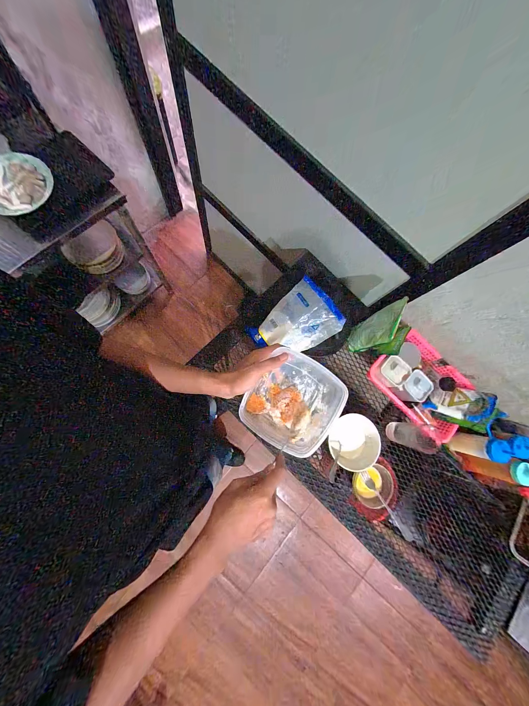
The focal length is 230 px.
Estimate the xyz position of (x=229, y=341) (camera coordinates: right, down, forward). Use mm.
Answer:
(-117, -37, 767)

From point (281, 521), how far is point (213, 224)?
175.1 cm

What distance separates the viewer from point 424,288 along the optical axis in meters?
0.64

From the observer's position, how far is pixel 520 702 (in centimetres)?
126.8

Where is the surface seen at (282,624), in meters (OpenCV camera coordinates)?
(0.103, 1.554, 1.319)

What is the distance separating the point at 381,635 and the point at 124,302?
2321 mm

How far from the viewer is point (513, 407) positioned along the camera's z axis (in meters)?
0.73

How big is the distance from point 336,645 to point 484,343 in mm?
1786

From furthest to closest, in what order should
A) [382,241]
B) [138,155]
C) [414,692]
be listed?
1. [414,692]
2. [138,155]
3. [382,241]

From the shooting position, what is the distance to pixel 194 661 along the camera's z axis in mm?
1226

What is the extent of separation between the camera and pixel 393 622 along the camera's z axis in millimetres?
1280

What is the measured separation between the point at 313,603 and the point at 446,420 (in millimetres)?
1404

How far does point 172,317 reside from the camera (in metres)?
1.46

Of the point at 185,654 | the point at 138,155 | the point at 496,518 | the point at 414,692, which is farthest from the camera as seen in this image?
the point at 414,692

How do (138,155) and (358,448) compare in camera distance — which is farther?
(138,155)

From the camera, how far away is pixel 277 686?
123.6 cm

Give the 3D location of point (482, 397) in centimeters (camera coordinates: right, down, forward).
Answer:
(67.1, 13.7, 70.8)

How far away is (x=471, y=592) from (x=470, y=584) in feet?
0.06

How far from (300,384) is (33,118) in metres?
1.05

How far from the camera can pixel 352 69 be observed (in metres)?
0.28

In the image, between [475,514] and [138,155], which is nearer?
[475,514]

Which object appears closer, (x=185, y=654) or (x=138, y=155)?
(x=138, y=155)

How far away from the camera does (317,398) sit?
1.558 feet
